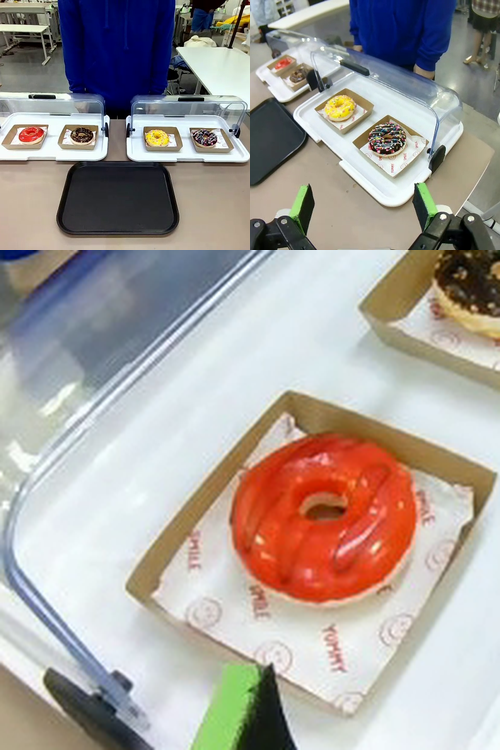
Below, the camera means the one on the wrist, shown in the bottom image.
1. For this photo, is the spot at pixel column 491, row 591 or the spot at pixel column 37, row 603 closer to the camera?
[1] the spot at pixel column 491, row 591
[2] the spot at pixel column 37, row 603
[2]
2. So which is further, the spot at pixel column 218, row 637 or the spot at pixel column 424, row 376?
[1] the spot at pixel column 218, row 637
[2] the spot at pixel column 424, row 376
[2]
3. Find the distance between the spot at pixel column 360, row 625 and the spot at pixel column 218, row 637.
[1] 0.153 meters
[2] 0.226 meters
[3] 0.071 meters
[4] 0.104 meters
[3]
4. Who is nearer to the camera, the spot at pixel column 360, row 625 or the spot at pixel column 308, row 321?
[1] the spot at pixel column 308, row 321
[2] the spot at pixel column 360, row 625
[2]
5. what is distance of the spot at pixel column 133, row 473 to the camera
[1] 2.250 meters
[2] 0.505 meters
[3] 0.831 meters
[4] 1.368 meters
[2]
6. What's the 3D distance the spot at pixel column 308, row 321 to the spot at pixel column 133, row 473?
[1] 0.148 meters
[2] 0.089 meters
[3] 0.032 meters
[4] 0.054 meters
[1]
